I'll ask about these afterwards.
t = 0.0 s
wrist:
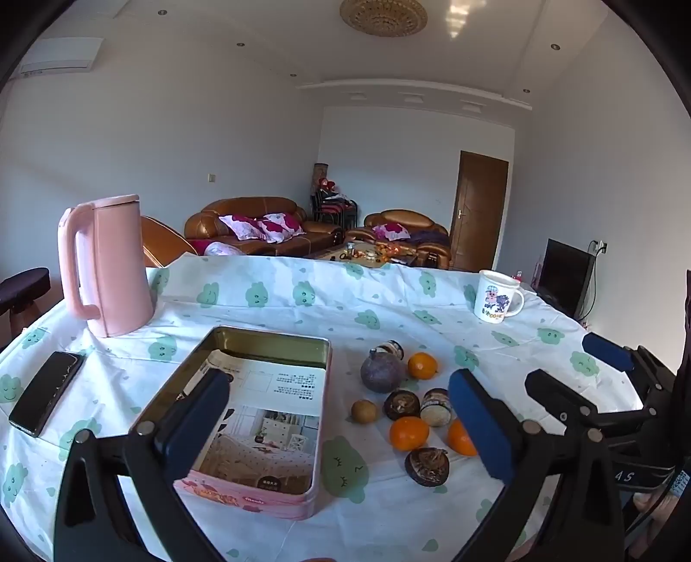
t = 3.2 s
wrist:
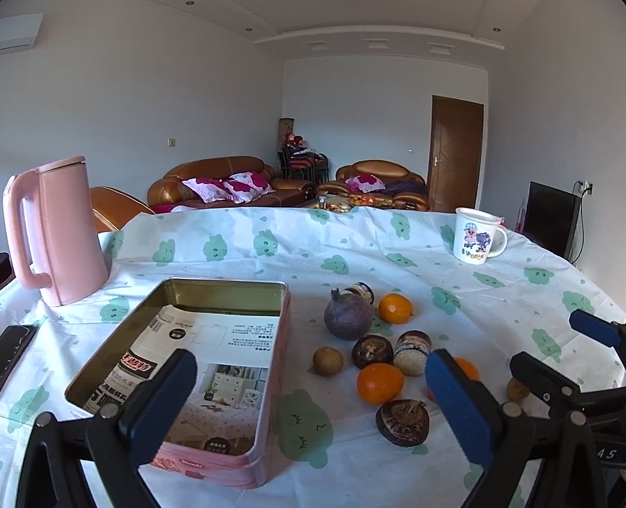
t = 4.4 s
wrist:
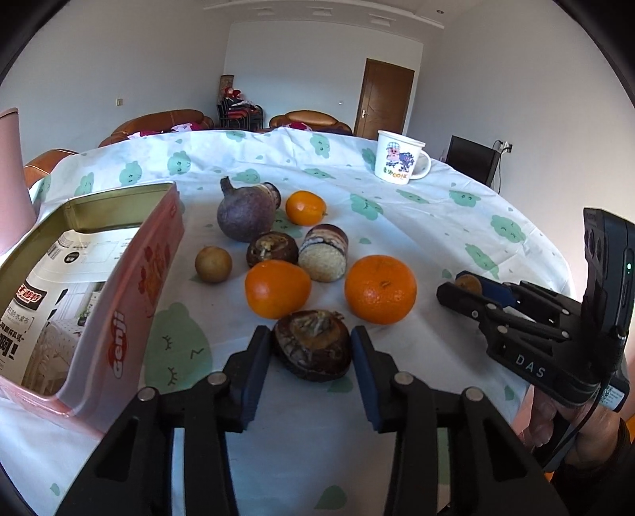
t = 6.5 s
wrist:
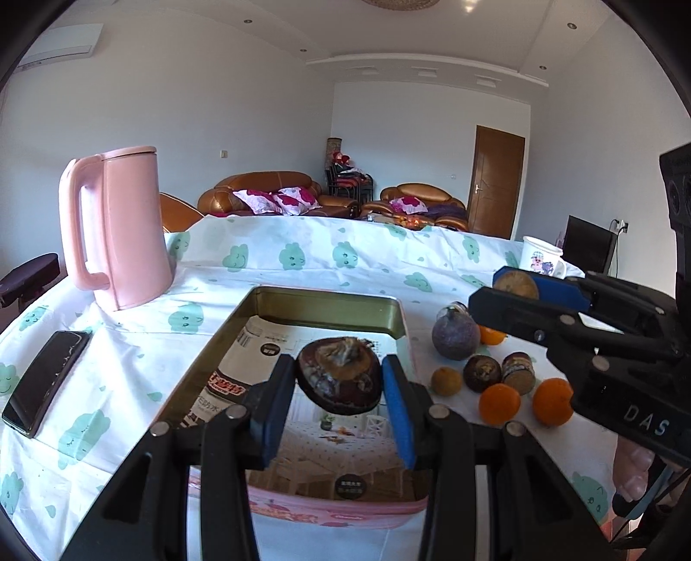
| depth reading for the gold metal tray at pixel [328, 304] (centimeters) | 27.0 |
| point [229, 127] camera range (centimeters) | 235.9 |
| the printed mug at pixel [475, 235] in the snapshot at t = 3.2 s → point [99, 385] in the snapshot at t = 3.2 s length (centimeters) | 59.5 |
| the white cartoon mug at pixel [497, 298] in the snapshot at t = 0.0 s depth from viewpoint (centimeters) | 48.5 |
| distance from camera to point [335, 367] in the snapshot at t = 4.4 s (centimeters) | 10.4 |
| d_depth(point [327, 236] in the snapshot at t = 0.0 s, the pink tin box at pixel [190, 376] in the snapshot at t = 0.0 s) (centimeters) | 325.0 |
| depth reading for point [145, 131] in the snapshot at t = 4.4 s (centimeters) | 187.6 |
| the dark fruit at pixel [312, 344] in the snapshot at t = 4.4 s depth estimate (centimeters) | 10.6 |
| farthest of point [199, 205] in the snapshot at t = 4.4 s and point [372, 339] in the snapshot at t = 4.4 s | point [199, 205] in the snapshot at t = 4.4 s |
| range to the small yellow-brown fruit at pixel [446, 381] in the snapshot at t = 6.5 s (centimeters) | 19.6 |
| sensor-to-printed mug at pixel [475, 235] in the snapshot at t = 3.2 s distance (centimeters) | 46.3 |
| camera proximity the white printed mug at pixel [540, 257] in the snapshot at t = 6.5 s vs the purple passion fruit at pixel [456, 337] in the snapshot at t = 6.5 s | purple passion fruit |
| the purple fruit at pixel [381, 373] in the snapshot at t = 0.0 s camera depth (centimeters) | 27.6 |
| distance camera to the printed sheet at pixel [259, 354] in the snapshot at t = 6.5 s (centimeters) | 23.1 |
